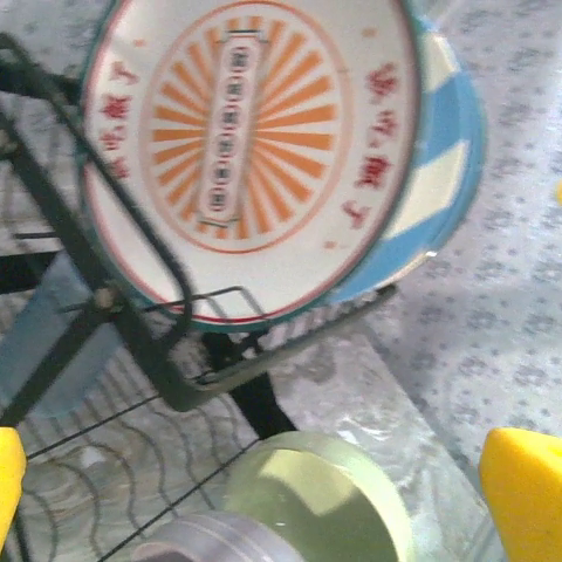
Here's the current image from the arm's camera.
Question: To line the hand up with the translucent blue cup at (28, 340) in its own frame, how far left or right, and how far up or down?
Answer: Go 16.0 centimeters to the left and 10.9 centimeters down.

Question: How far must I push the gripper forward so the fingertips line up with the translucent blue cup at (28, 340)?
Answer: Still 21.0 centimeters.

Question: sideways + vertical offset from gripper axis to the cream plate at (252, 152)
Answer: To line the gripper up with the cream plate at (252, 152) in its own frame, it should move 0.1 centimeters to the right and 3.1 centimeters up.

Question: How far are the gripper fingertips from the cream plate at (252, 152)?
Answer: approx 17.0 centimeters

